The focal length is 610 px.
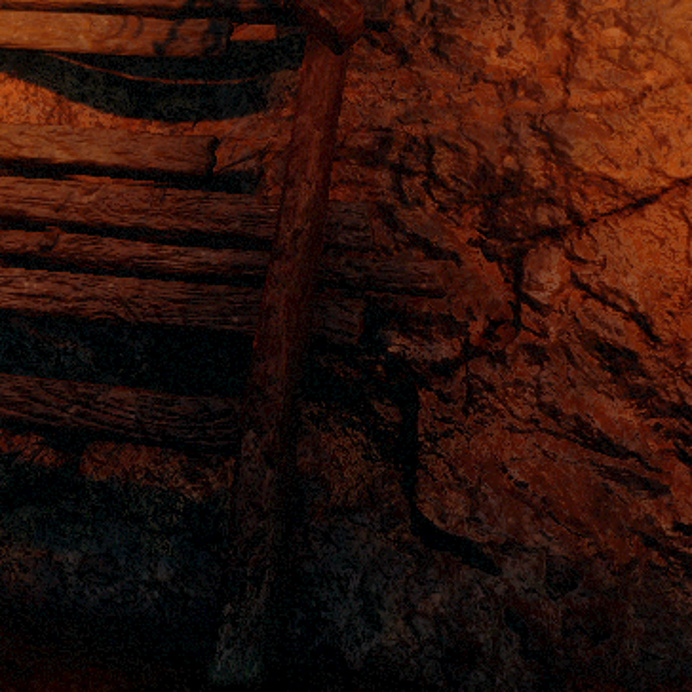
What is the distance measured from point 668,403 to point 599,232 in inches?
35.8

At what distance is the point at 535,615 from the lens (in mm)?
2573

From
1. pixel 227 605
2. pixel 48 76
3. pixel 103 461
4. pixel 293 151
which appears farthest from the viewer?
pixel 48 76

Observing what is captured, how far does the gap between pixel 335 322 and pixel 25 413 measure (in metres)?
1.49

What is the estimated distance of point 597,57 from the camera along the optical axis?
3399mm

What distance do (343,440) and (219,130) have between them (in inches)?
75.4

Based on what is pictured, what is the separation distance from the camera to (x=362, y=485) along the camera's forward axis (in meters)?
2.87

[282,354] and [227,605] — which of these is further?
[282,354]

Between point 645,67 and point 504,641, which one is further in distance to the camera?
point 645,67

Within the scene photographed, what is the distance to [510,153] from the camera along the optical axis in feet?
10.8

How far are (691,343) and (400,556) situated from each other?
176cm

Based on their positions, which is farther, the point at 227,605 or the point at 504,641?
the point at 504,641

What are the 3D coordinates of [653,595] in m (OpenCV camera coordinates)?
(1.41, 1.15, 2.85)

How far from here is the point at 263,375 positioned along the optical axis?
98.3 inches

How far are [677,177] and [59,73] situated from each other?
3.51 m

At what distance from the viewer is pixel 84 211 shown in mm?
3034

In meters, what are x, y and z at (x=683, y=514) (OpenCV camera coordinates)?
(1.62, 0.81, 2.99)

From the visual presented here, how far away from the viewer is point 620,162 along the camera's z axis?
3.19 meters

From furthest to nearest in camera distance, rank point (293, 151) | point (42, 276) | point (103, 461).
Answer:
point (103, 461), point (42, 276), point (293, 151)

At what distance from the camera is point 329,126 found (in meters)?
2.81

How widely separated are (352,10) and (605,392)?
7.08 ft

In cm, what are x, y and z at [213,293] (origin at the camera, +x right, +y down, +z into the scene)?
(-64, -25, 289)

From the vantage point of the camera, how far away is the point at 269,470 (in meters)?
2.41
